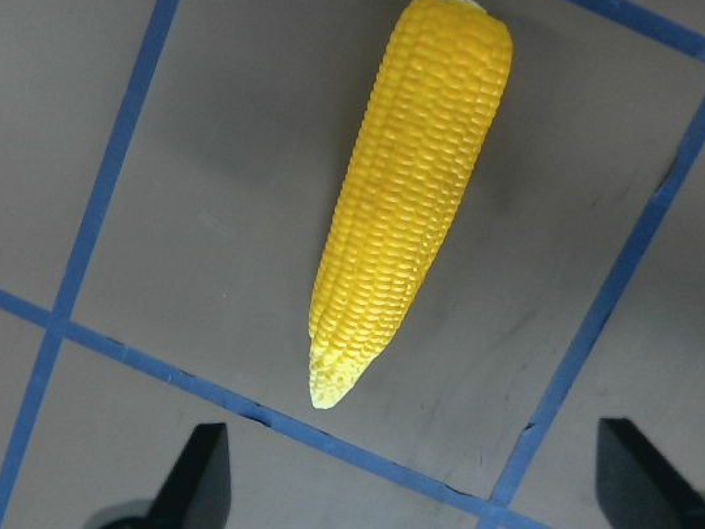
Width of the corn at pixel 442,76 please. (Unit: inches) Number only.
1.8
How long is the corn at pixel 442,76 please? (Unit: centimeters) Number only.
18.0
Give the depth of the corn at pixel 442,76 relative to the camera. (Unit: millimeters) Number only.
221
